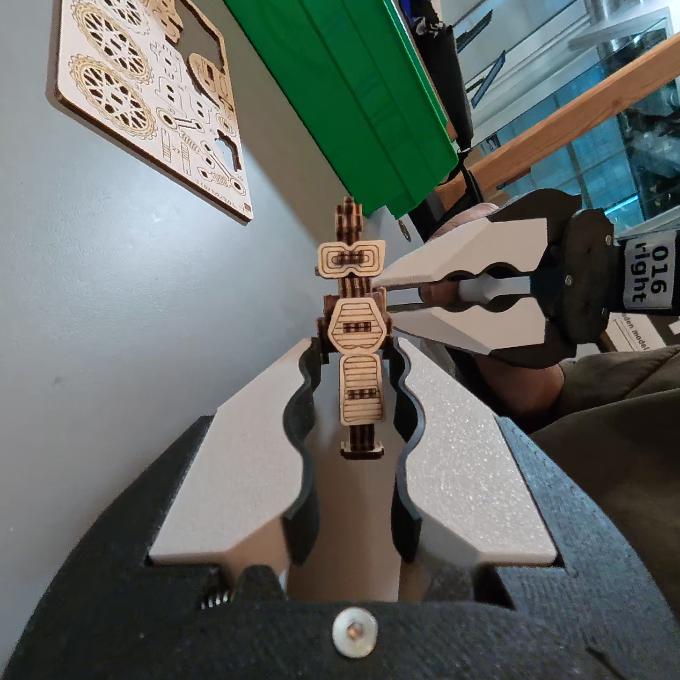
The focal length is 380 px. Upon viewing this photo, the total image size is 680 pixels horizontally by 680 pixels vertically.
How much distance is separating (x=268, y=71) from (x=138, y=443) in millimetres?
346

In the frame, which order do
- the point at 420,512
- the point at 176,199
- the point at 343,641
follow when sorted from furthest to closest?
the point at 176,199 > the point at 420,512 > the point at 343,641

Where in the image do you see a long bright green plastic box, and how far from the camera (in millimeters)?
[325, 53], 328 millimeters

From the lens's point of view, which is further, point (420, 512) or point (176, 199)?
point (176, 199)

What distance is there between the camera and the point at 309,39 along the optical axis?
32.6cm

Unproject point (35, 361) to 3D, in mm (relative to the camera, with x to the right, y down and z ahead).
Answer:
(-81, 7, 106)

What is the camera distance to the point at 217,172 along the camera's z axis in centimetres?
21.3

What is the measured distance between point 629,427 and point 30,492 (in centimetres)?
36.9

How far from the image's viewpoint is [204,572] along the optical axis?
0.058m

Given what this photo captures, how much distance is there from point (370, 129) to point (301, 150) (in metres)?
0.068

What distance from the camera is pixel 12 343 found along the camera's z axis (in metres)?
0.104

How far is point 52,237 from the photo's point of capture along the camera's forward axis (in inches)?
4.99

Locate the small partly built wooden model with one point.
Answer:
[357, 325]

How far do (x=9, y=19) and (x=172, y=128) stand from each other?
5.9 cm

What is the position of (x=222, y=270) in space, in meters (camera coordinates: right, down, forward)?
(-0.054, -0.031, 0.186)

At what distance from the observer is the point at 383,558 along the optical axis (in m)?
0.187

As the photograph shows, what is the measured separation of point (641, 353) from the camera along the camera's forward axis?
0.381 metres

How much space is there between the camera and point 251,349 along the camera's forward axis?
0.177m
